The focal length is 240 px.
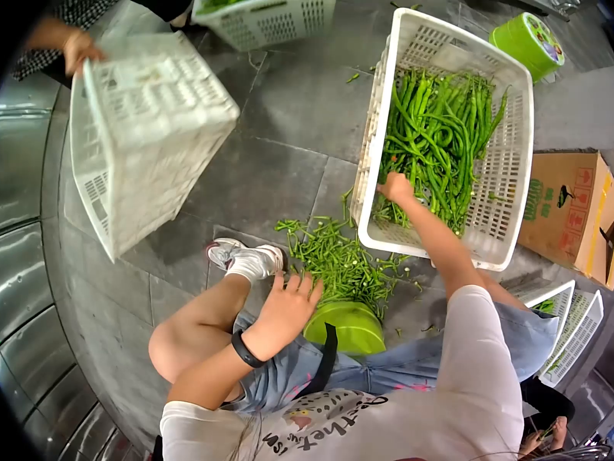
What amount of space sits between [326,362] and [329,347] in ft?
0.148

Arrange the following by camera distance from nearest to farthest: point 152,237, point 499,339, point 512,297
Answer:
point 499,339
point 512,297
point 152,237

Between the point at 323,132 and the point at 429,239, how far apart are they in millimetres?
444

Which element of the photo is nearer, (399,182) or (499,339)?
(499,339)

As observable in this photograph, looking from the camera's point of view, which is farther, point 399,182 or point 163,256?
point 163,256

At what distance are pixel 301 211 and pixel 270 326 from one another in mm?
447

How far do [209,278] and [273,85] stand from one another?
68.3 centimetres

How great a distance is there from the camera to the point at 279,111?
64.9 centimetres

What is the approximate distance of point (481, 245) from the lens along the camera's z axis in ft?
1.635

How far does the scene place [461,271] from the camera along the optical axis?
302mm

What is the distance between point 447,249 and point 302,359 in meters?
0.346

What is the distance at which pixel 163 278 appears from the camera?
0.836m

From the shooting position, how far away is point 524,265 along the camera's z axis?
0.663 metres

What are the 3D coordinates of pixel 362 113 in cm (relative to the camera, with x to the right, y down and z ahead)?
(16.2, -35.7, 64.0)

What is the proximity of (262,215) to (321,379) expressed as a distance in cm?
49.7

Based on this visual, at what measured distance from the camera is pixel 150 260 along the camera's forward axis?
0.807m

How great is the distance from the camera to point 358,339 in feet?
1.894

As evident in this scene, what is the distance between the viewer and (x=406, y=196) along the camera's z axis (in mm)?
463

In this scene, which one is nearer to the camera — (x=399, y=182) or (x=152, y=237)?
(x=399, y=182)

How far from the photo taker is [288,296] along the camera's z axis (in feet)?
1.136

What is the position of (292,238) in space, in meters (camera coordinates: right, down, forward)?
(-0.043, 0.024, 0.728)

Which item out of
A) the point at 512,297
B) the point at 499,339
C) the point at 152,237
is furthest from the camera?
the point at 152,237

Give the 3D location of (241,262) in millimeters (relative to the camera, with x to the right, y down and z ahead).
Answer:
(-182, 86, 625)
